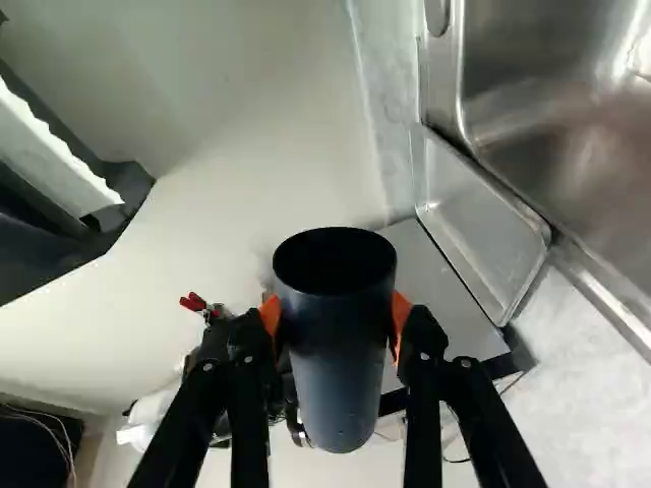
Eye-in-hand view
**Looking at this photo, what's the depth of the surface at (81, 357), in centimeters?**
Around 84.6 centimeters.

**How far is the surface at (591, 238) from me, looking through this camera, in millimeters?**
It's about 233 millimeters away.

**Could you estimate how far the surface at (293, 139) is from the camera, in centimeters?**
Roughly 47.7 centimeters.

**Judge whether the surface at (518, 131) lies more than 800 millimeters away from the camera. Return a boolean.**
false

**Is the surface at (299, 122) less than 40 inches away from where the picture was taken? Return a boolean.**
true

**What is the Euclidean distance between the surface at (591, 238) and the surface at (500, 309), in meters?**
I get 0.205 meters.

